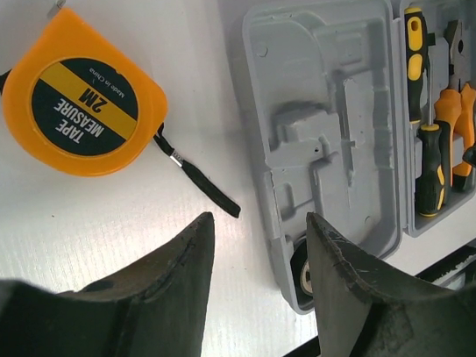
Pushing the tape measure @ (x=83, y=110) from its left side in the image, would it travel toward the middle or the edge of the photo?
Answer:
the middle
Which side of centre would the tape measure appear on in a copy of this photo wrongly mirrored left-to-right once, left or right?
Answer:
right
